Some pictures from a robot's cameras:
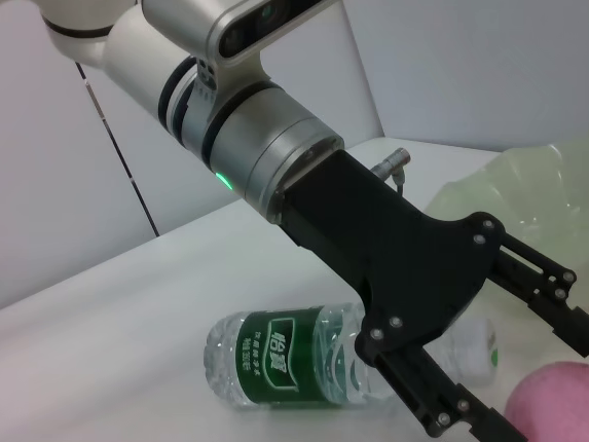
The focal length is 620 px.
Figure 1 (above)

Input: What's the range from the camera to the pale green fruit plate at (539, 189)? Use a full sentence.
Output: The pale green fruit plate at (539, 189) lies at roughly 50.9 cm from the camera.
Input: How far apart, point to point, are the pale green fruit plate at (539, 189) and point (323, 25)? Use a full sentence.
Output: A string stretched from the pale green fruit plate at (539, 189) to point (323, 25) would measure 46.4 cm.
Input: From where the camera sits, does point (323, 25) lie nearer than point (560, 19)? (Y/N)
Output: N
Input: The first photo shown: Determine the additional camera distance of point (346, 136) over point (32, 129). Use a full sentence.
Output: The difference in camera distance, point (346, 136) minus point (32, 129), is 16.5 cm.
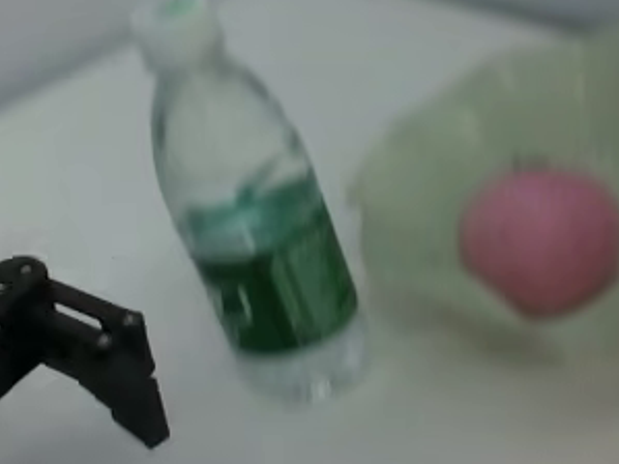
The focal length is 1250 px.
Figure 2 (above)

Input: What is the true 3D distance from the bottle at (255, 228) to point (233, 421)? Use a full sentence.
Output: The bottle at (255, 228) and point (233, 421) are 9.9 cm apart.
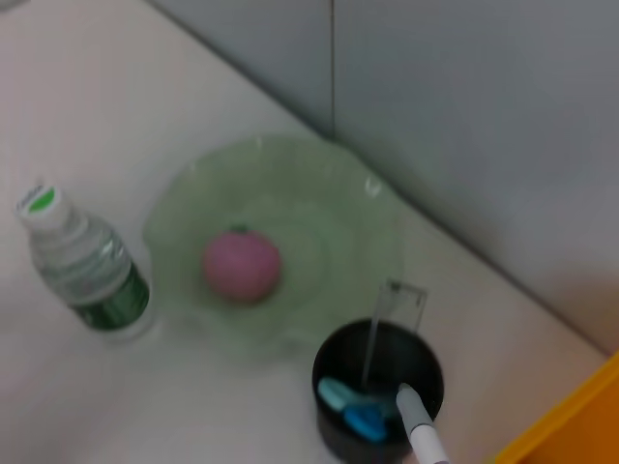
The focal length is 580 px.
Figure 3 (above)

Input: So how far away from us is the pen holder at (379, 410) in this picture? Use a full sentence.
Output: The pen holder at (379, 410) has a depth from the camera of 39.4 cm.
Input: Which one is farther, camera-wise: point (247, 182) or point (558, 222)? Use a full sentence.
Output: Between point (247, 182) and point (558, 222), the greater distance from the camera belongs to point (247, 182).
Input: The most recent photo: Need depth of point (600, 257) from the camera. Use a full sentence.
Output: In camera coordinates, point (600, 257) has a depth of 43.7 cm.
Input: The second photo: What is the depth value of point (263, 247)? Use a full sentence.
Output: Point (263, 247) appears at a camera distance of 48.2 cm.
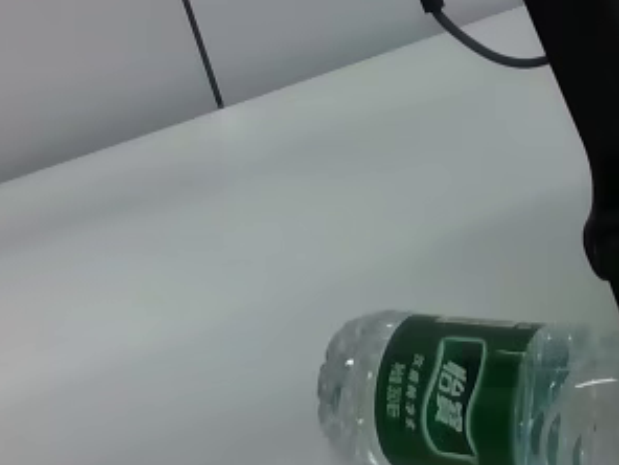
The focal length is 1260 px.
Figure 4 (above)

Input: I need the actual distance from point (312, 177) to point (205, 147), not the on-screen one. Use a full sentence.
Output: The estimated distance from point (205, 147) to point (312, 177) is 11.2 cm.
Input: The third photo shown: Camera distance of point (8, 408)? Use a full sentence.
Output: Relative to the camera, point (8, 408) sits at a depth of 47.0 cm.
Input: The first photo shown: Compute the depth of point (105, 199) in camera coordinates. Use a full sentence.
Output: Point (105, 199) appears at a camera distance of 81.2 cm.
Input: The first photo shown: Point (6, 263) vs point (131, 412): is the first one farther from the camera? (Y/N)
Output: Y
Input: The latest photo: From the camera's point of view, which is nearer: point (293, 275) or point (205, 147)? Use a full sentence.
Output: Looking at point (293, 275) and point (205, 147), what sits nearer the lens is point (293, 275).
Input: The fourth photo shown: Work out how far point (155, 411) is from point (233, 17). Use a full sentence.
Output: Going straight from point (155, 411) to point (233, 17) covers 39.7 cm.
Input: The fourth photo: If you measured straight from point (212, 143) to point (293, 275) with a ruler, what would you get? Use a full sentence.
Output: In the real scene, point (212, 143) and point (293, 275) are separated by 21.3 cm, point to point.
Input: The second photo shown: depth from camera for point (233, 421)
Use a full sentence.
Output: Point (233, 421) is at a depth of 53.2 cm.
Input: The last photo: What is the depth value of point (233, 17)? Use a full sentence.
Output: From the lens, point (233, 17) is about 89.3 cm away.
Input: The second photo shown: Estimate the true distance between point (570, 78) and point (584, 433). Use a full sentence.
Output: As the crow flies, point (570, 78) to point (584, 433) is 19.9 cm.
